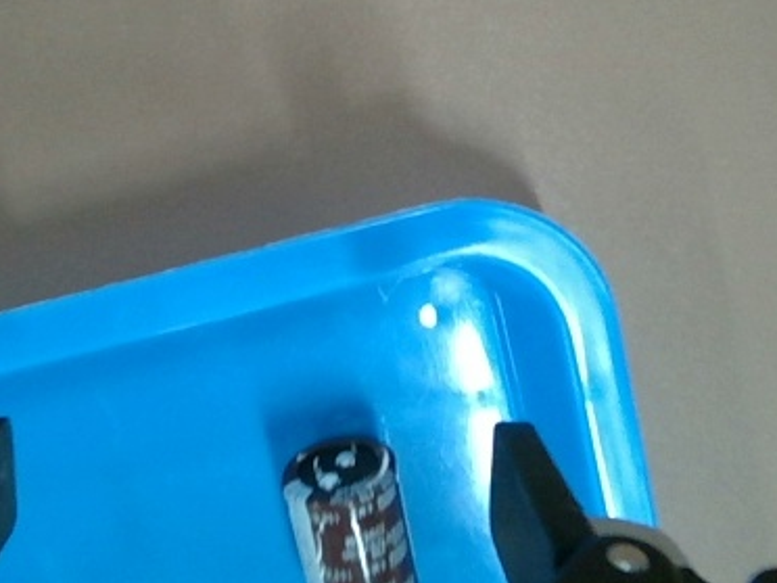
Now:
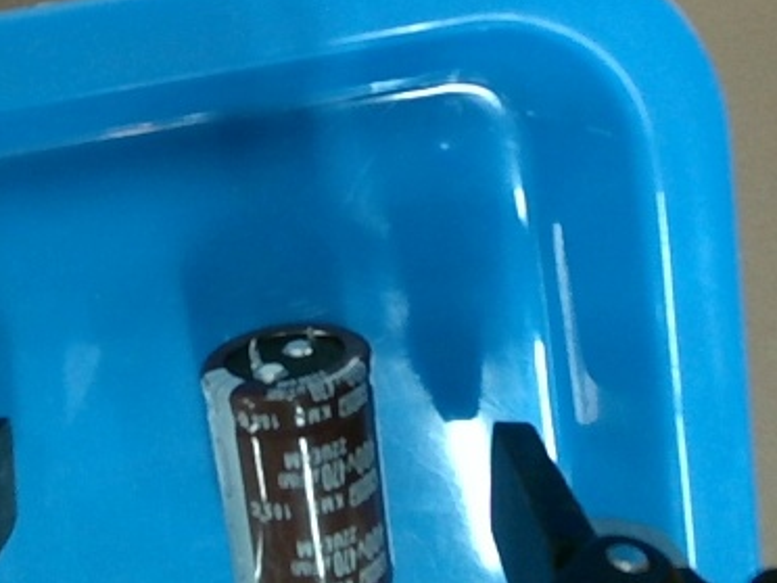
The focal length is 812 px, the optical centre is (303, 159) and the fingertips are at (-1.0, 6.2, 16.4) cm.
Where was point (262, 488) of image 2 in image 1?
[331, 561]
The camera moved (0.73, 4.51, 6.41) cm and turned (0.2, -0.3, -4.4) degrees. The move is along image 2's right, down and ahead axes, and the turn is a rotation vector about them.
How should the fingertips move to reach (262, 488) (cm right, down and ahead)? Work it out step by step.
In image 1: (331, 561)
Lens distortion: small
Corrected for the turn = (331, 561) rotated by (-0.2, 0.3, 4.4) degrees = (304, 566)
Parallax in y = 566 - 488 = 78 px
Pixels from centre = 566 - 159 = 407 px
Depth = (focal length · move down - pixels from centre · move ahead) / parallax = (812 · 4.51 - 407 · 6.41) / 78 = (3662.12 - 2608.87) / 78 = 1053.25 / 78 = 13.5 cm
Right of the camera = (x - centre x) · depth / focal length = (262 - 303) · 13.5 / 812 = -0.7 cm
Down from the camera = (y - centre y) · depth / focal length = (488 - 159) · 13.5 / 812 = 5.5 cm
From the fingertips = (right, down, depth) - fingertips = (-0.7, 5.5, 13.5) - (-1.0, 6.2, 16.4) = (0.3, -0.7, -2.9) cm
Would closing now pinch that exact spot? maybe
